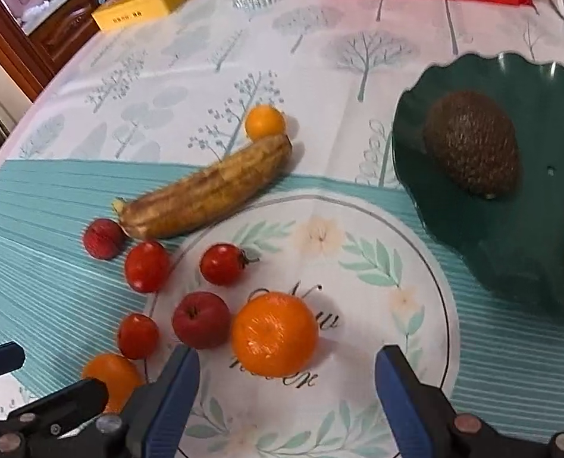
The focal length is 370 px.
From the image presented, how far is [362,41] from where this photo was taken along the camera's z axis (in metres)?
0.341

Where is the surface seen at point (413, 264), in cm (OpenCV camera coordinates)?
(8.0, 2.1, 21.1)

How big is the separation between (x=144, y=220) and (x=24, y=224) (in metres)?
0.210

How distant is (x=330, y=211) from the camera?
0.244 m

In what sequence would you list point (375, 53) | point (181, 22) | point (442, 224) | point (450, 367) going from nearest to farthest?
point (450, 367) < point (442, 224) < point (375, 53) < point (181, 22)

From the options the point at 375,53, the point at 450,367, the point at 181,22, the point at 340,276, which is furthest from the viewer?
the point at 181,22

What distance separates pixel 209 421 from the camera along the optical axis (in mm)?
190

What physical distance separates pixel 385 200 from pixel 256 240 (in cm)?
9.2

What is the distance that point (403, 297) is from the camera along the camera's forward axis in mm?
202

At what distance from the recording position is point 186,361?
4.01 inches

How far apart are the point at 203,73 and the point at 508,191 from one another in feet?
1.070

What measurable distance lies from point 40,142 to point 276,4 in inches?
14.73

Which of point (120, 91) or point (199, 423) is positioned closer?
point (199, 423)

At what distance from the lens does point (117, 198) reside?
0.946 ft

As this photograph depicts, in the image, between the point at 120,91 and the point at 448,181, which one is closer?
the point at 448,181

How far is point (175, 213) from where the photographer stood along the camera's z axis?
240 millimetres

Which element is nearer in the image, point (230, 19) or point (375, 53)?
point (375, 53)

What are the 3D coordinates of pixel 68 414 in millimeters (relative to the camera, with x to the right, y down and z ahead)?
(-89, 75, 117)

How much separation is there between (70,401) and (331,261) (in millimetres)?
167

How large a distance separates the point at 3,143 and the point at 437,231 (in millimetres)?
1536

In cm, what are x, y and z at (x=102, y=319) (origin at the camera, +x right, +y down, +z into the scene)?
(-13.6, 6.6, 24.5)

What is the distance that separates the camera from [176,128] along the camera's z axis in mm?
333

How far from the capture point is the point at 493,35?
31.2 centimetres
